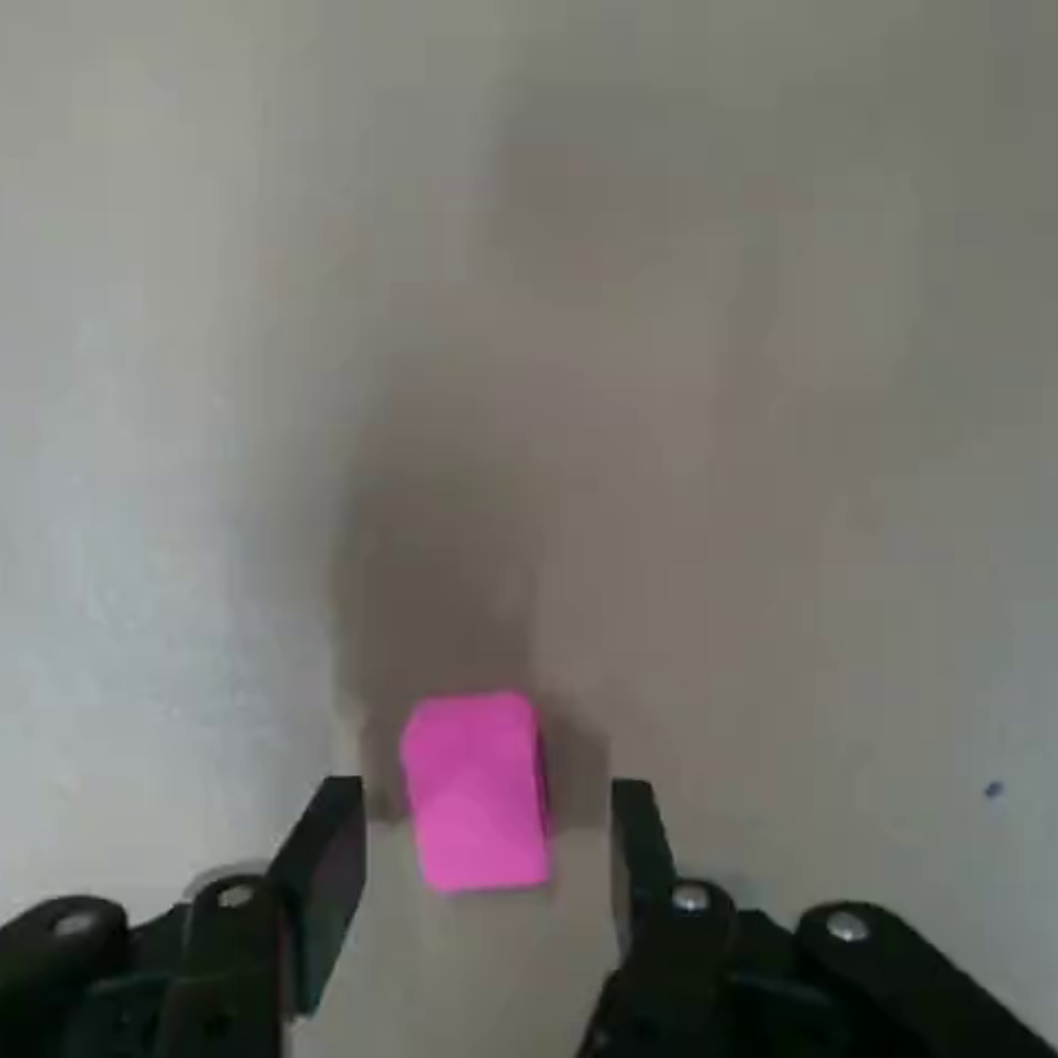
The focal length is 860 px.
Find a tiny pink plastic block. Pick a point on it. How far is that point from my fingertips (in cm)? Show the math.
Where the fingertips would meet: at (489, 818), depth: about 15.6 cm
Tiny pink plastic block: at (470, 748), depth: about 15.0 cm
Forward = object depth - fingertip depth = 15.0 - 15.6 = -0.6 cm
Right of the fingertips: about -0.3 cm
Down from the fingertips: about -1.4 cm
Distance = sqrt(forward^2 + right^2 + down^2) = sqrt((-0.6)^2 + (-0.3)^2 + (-1.4)^2) = 1.6 cm
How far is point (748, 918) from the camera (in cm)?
11.0
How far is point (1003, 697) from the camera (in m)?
0.155
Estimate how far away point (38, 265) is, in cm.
15.0
